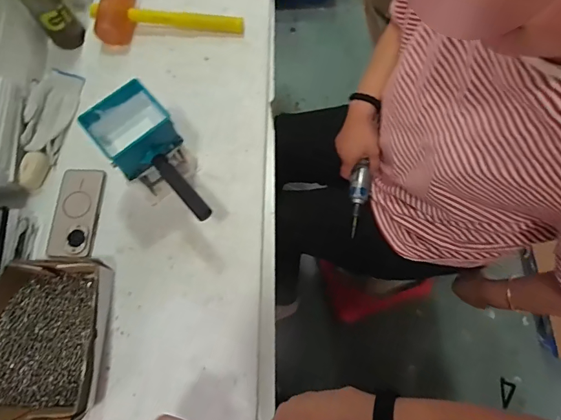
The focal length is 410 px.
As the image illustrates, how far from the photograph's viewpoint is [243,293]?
0.697m

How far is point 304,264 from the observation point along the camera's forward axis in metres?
1.497

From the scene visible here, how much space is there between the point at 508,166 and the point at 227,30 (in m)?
0.637

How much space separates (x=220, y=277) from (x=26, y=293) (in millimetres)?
321

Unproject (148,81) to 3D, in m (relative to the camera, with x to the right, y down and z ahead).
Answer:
(-0.270, -0.265, 0.839)

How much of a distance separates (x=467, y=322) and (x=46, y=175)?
4.628ft

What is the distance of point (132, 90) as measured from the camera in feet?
2.106

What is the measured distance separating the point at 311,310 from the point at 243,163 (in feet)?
2.901

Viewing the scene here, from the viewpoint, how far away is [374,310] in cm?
151.3

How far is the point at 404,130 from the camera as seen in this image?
0.636 m

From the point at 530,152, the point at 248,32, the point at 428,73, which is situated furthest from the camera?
the point at 248,32

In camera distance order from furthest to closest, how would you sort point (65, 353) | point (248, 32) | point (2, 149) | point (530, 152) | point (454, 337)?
point (454, 337)
point (248, 32)
point (2, 149)
point (65, 353)
point (530, 152)

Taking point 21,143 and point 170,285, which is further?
point 21,143

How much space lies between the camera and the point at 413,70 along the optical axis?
58.7 centimetres

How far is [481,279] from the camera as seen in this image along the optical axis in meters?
0.794

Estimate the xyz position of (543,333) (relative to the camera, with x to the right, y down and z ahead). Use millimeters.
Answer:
(927, 434, 1425)

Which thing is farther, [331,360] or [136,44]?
[331,360]

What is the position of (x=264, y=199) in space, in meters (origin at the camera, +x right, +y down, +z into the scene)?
(-0.030, -0.020, 0.755)

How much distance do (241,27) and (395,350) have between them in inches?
48.24

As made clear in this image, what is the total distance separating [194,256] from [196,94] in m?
0.337

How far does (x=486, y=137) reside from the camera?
505 mm

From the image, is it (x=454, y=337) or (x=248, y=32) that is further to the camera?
(x=454, y=337)

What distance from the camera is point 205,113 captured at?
32.04 inches
